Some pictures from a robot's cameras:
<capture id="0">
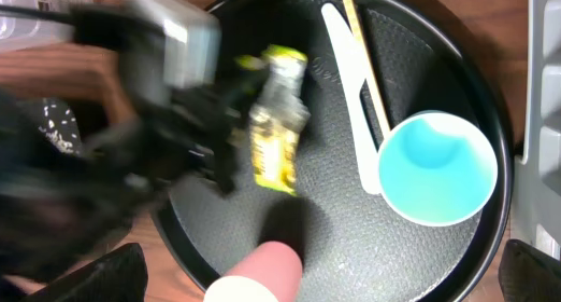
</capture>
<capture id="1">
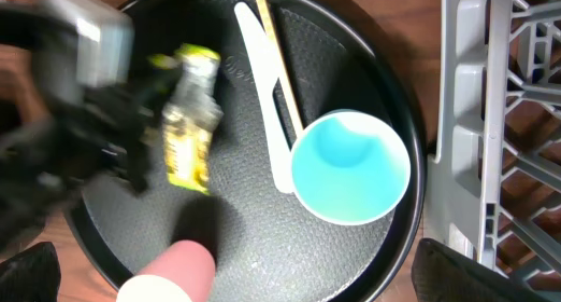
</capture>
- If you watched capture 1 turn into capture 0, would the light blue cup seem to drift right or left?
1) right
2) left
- 1)
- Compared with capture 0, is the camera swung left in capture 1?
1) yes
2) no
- 2)
